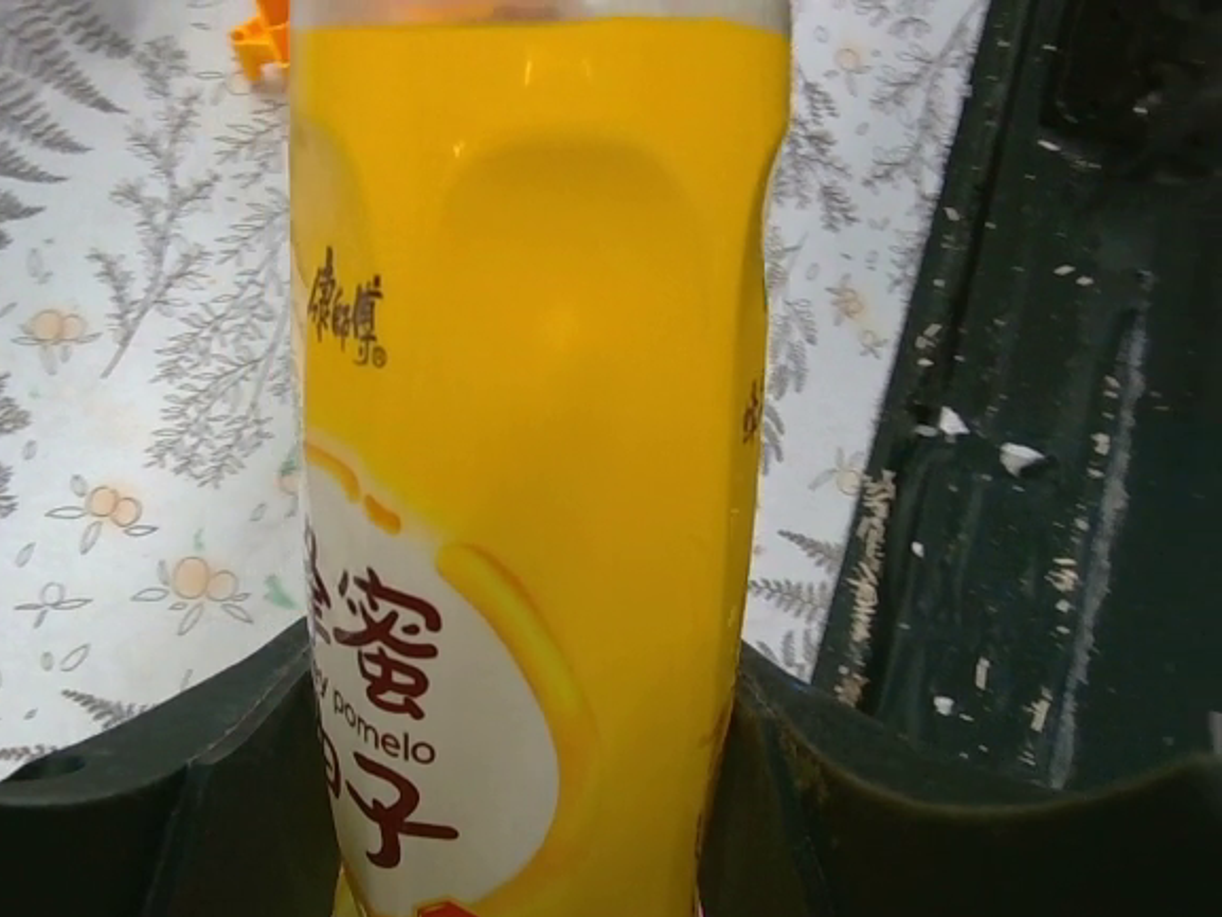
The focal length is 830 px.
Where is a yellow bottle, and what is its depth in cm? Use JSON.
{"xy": [528, 185], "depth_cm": 6.5}
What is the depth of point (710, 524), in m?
0.081
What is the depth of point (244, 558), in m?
0.259
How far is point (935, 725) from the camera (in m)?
0.275
